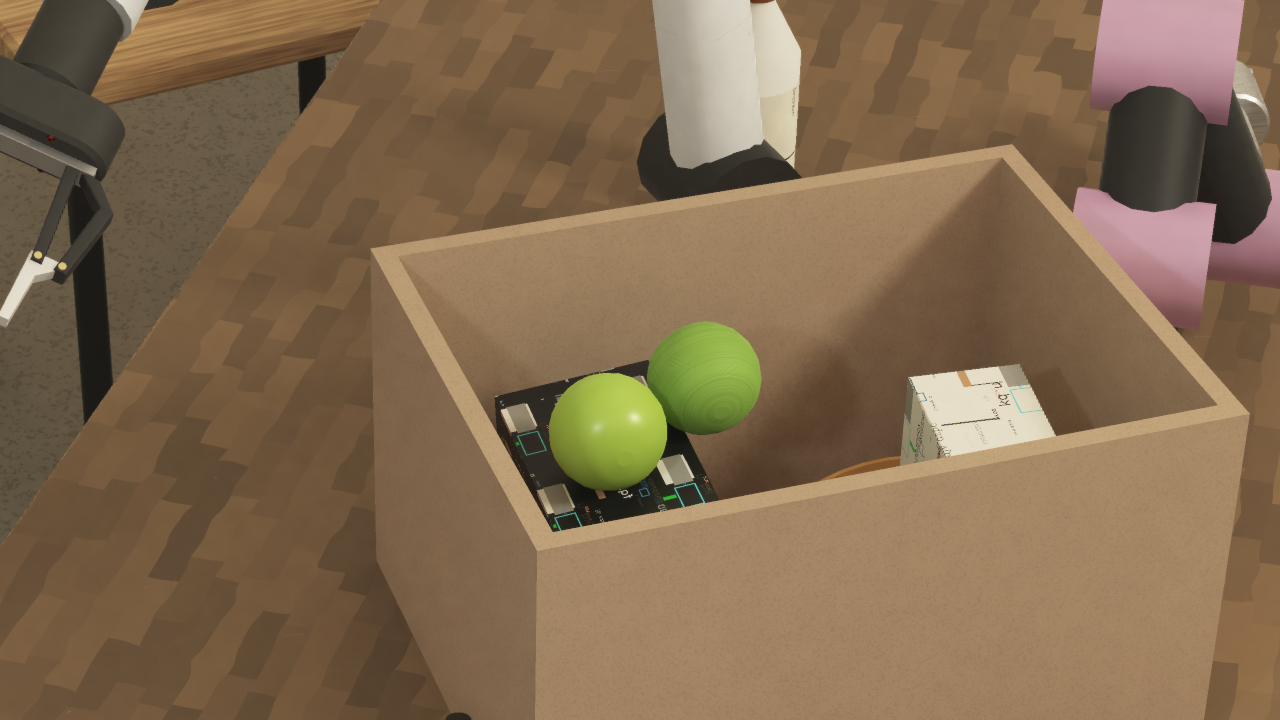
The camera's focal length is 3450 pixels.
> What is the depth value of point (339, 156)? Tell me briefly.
The camera is 2.47 meters from point (339, 156).
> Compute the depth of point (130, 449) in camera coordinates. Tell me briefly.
Depth: 2.16 meters.
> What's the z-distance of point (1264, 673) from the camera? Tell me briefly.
Depth: 2.01 meters.
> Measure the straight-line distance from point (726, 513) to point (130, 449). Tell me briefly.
Looks like 0.55 meters.
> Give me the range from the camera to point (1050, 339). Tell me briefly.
Its depth is about 2.04 meters.
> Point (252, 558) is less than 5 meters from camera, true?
yes
